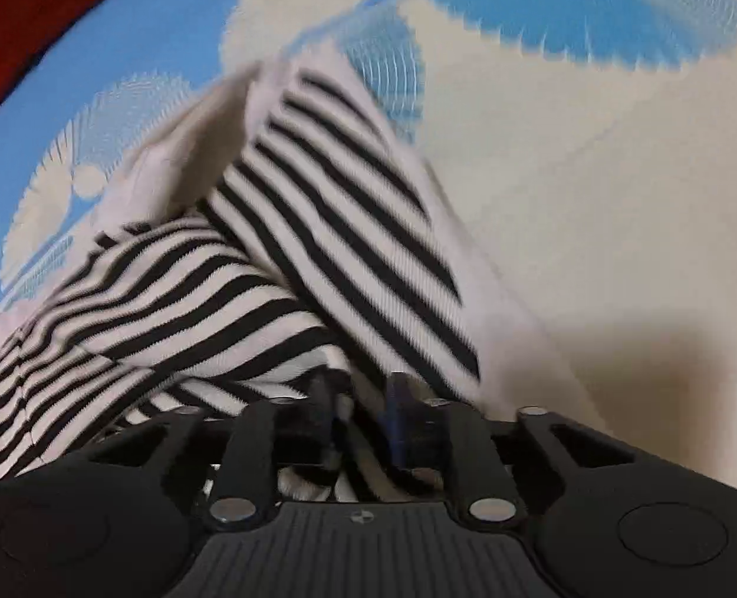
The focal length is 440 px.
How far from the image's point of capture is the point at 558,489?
2.48 inches

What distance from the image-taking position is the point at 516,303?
0.17 m

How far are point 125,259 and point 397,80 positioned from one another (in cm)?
17.2

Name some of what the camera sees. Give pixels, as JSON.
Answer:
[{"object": "red cloth", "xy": [2, 2]}, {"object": "striped garment", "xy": [272, 260]}]

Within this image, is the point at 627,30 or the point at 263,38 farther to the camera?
the point at 263,38

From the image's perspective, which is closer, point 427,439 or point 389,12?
point 427,439

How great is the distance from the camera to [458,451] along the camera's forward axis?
0.249 ft

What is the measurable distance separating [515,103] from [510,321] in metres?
0.11

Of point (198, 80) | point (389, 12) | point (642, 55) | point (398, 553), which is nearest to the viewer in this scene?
point (398, 553)

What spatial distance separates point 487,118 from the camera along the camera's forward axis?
200mm

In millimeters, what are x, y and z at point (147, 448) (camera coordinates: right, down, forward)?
(-43, 30, 75)

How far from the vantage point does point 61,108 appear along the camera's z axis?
368 mm

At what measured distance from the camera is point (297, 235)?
0.19 metres

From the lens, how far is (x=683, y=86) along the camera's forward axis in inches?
6.56

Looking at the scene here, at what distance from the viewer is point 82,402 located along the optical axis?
0.17 m

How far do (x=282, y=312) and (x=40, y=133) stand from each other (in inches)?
17.70

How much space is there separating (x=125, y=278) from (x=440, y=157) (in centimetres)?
16.0

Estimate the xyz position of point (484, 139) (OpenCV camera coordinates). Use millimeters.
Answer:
(56, -77, 197)
